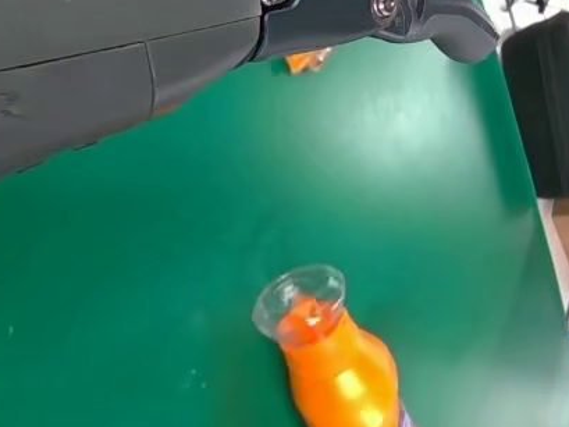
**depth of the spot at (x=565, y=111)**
Close to 0.735 meters.

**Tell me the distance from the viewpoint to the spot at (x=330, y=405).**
Roughly 0.382 meters.

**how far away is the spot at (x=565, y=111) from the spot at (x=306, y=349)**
About 0.539 meters.

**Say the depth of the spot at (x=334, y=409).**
Roughly 0.382 meters.

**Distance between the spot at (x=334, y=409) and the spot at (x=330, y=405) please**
Around 0.004 meters, point to point.

